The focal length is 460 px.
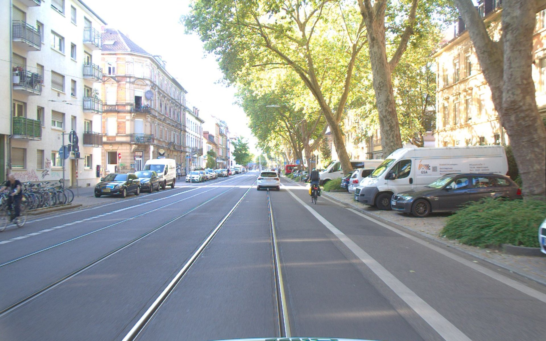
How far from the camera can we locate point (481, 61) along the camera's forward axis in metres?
10.9

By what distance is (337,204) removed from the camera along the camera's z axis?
71.1ft

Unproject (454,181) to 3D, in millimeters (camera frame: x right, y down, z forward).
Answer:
(6608, 477, 17199)

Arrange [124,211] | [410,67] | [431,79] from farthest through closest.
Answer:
[431,79]
[410,67]
[124,211]

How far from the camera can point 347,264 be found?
763 cm

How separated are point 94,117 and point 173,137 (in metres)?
34.6

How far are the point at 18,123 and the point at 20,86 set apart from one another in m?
2.53

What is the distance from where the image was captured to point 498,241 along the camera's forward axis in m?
9.06

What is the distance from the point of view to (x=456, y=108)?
41.7 metres

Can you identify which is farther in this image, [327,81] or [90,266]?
[327,81]

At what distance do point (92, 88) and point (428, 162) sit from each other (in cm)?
3140

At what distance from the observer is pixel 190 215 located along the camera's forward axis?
15.7 meters

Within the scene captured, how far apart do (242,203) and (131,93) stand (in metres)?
40.7

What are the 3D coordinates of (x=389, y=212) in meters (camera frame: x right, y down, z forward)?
(4.15, 1.59, 17.06)

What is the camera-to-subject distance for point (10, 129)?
2657 centimetres

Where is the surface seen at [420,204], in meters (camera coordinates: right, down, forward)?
(4.89, 1.21, 15.76)

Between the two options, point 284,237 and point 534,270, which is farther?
point 284,237

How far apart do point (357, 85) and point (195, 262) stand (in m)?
39.3

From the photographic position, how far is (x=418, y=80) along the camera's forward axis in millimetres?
48740

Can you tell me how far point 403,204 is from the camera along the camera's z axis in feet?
52.3

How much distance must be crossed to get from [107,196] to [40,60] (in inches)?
388

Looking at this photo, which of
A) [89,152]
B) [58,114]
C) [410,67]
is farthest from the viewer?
[410,67]

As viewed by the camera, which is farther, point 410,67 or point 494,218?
point 410,67
